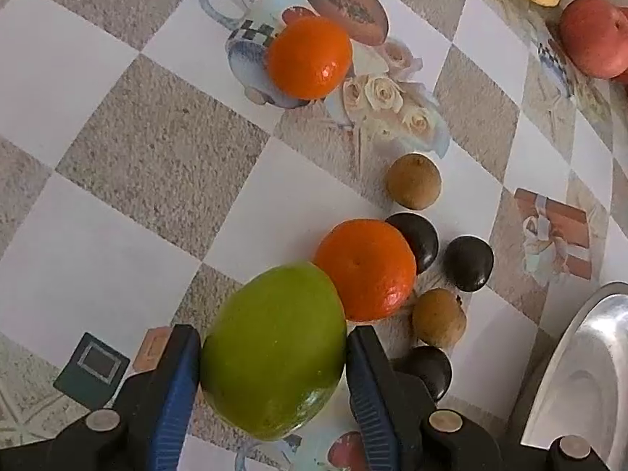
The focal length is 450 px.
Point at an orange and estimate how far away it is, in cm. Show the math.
Position in the image: (367, 259)
Endpoints: (342, 223), (395, 310)
Apparent size = sqrt((395 - 342)**2 + (310 - 223)**2) = 102 px
Actual size ~ 3.9 cm
Depth = focal length * actual size / apparent size = 450 * 3.9 / 102 = 17.2 cm
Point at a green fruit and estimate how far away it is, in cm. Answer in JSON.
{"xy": [274, 347], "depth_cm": 11.0}
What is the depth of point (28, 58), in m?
0.154
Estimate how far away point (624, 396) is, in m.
0.262
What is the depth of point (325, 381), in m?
0.115
